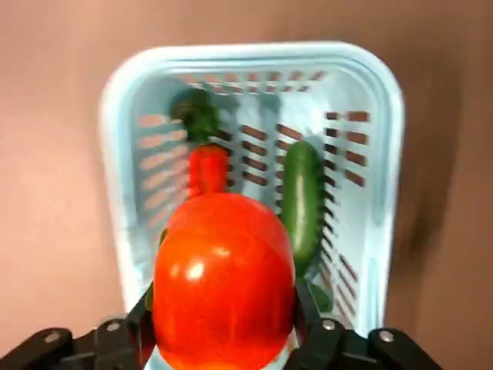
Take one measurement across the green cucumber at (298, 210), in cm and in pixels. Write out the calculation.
Physical size ≈ 4.8 cm
Opposite edges: (281, 209), (324, 212)
Size in the image = √((324 − 281)² + (212 − 209)²) = 43 px
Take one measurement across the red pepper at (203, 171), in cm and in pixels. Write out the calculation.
Physical size ≈ 4.1 cm
Opposite edges: (189, 171), (226, 171)
Size in the image = 226 − 189 = 37 px
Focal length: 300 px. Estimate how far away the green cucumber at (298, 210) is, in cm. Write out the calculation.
Depth = focal length × physical size ÷ size in the image = 300 × 4.8 ÷ 43 = 33.5 cm
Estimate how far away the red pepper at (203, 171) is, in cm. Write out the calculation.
Depth = focal length × physical size ÷ size in the image = 300 × 4.1 ÷ 37 = 33.2 cm
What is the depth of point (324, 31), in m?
0.320
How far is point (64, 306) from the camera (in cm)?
41.0
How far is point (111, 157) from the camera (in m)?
0.207
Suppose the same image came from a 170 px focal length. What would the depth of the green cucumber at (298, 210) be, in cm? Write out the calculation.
Depth = focal length × physical size ÷ size in the image = 170 × 4.8 ÷ 43 = 19.0 cm
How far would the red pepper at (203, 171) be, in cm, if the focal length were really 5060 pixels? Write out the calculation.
Depth = focal length × physical size ÷ size in the image = 5060 × 4.1 ÷ 37 = 560.7 cm
